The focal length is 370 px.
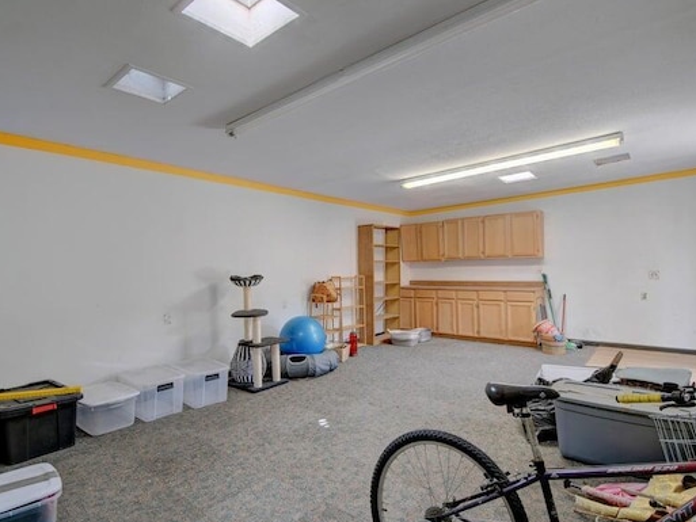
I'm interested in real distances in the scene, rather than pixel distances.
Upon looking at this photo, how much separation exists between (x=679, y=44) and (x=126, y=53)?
10.7ft

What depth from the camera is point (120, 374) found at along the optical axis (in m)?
3.89

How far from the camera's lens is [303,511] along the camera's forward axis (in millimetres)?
2085

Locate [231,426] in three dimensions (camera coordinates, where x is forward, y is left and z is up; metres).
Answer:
(3.28, 1.03, -1.46)

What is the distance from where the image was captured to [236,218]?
5195 mm

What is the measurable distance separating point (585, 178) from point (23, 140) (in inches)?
269

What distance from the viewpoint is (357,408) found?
363 centimetres

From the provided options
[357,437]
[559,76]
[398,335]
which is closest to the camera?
[559,76]

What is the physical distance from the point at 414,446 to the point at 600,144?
151 inches

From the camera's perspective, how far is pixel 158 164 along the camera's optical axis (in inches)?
173

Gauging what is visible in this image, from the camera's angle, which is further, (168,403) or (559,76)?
(168,403)

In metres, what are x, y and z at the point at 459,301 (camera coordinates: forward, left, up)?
(7.00, -2.12, -0.78)

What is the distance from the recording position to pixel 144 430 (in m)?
3.27

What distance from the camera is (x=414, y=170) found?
4907mm

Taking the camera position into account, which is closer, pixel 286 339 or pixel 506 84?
pixel 506 84

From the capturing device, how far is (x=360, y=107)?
2977mm

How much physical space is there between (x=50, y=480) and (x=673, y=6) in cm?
399

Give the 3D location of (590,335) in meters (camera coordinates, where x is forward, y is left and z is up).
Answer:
(6.07, -4.05, -1.25)

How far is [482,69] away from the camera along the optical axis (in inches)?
95.7

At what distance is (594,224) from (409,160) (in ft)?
12.2

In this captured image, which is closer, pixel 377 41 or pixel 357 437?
pixel 377 41

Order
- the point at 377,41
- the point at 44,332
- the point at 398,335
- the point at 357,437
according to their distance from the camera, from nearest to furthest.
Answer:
the point at 377,41
the point at 357,437
the point at 44,332
the point at 398,335

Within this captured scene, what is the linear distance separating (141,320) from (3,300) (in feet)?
3.84
